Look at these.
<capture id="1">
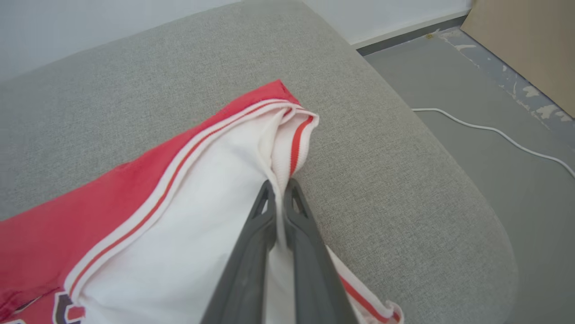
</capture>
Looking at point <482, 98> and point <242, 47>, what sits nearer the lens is point <242, 47>.
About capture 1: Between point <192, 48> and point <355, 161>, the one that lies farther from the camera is point <192, 48>.
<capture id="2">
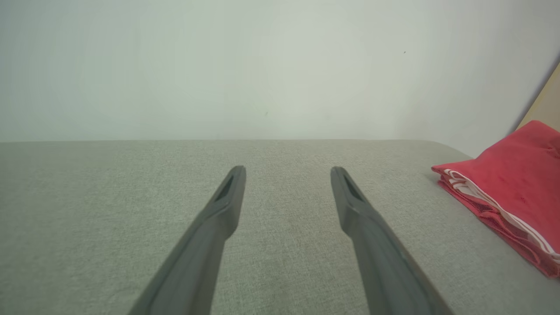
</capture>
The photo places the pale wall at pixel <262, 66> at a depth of 49.4 cm.
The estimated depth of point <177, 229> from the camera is 18.3 cm.
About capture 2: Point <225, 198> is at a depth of 8.3 cm.
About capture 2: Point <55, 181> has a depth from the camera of 21.3 cm.
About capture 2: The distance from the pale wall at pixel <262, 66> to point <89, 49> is 33.0 cm.
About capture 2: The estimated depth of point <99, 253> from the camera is 15.3 cm.
